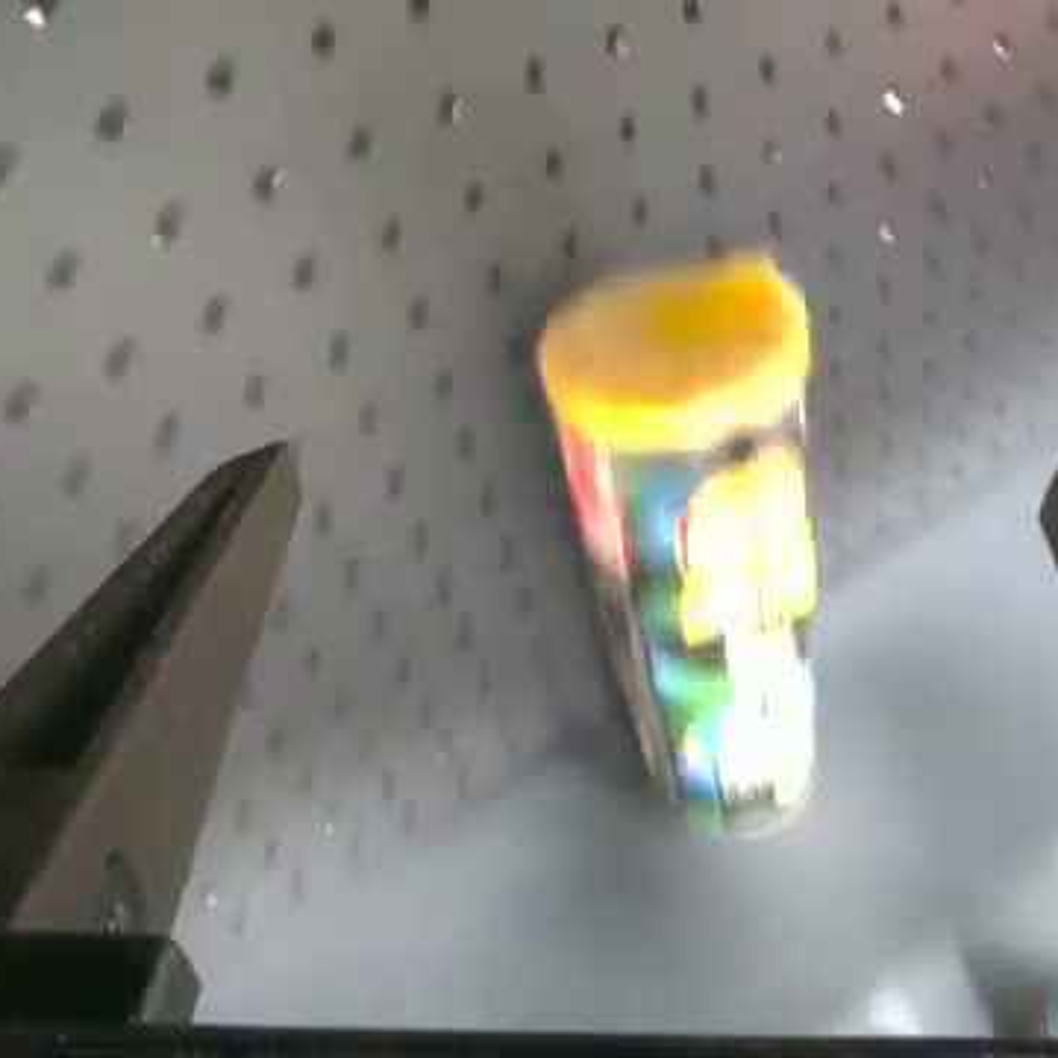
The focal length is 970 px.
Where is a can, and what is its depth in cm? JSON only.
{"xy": [674, 342], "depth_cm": 25.7}
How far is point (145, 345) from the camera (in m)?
0.243
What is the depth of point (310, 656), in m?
0.322
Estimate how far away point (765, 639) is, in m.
0.308
